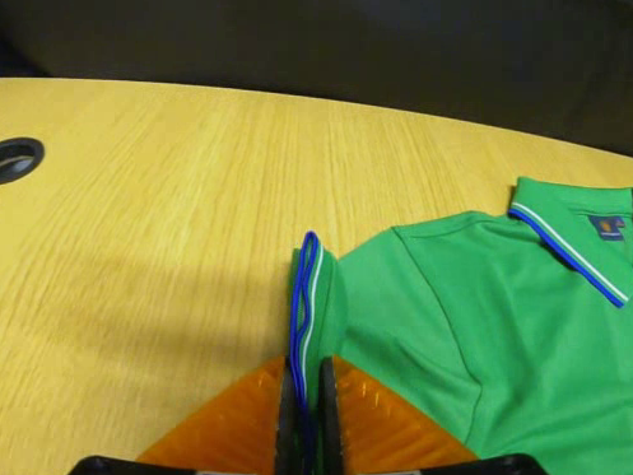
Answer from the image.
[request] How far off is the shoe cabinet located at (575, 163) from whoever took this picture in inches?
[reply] I can't find the shoe cabinet in this picture.
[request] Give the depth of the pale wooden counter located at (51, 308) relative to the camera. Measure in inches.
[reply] About 5.4 inches.
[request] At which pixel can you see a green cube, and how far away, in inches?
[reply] I can't see the green cube here.
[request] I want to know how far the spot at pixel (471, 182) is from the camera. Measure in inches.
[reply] About 10.1 inches.
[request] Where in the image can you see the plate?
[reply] I'd need a view that shows the plate, and this one doesn't.
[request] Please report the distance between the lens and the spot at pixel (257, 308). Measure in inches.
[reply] About 6.3 inches.
